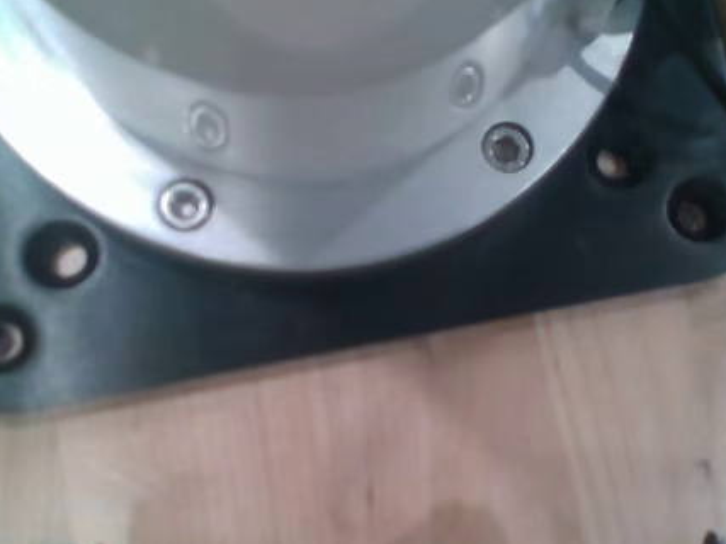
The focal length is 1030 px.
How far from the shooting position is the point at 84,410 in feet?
0.587

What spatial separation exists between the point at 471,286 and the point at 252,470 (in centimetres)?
4.9

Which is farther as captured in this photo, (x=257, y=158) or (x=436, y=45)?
(x=257, y=158)

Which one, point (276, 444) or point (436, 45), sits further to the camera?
point (276, 444)

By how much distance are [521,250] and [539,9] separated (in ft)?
0.149

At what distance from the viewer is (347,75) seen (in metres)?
0.137

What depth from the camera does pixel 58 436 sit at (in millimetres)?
178

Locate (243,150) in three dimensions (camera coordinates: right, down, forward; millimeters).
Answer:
(-19, -19, 165)

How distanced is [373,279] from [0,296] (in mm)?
62

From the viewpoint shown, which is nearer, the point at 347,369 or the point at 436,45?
the point at 436,45

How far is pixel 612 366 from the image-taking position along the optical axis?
183 mm

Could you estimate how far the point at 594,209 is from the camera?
0.183 metres

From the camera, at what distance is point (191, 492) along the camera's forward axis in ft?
0.582

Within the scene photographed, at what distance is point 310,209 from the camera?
0.557ft

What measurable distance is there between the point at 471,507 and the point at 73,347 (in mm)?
72

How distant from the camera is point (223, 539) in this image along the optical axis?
176mm

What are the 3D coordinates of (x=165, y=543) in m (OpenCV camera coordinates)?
(-0.033, 0.045, 0.176)

